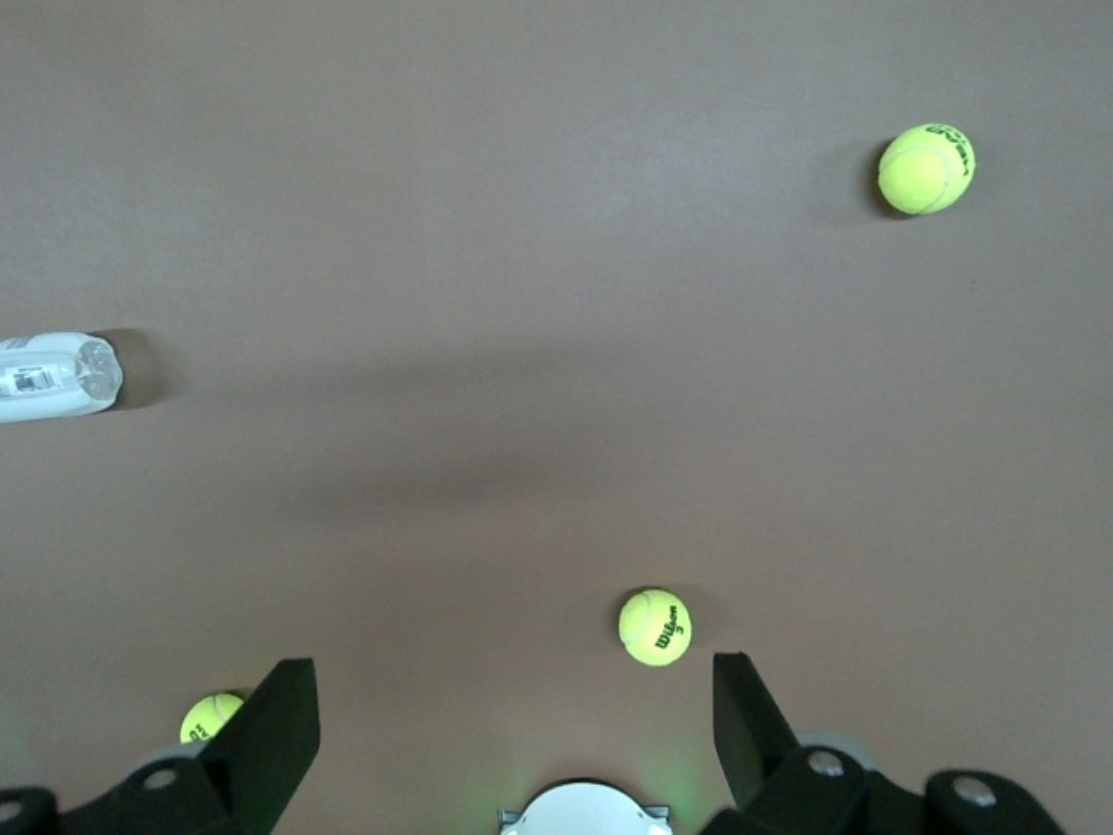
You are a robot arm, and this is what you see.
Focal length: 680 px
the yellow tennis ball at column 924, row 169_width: 6.5 centimeters
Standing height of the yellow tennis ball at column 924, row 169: 5.3 centimeters
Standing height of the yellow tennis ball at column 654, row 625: 4.8 centimeters
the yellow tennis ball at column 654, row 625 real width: 6.4 centimeters
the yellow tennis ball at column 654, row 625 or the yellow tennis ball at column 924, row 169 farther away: the yellow tennis ball at column 654, row 625
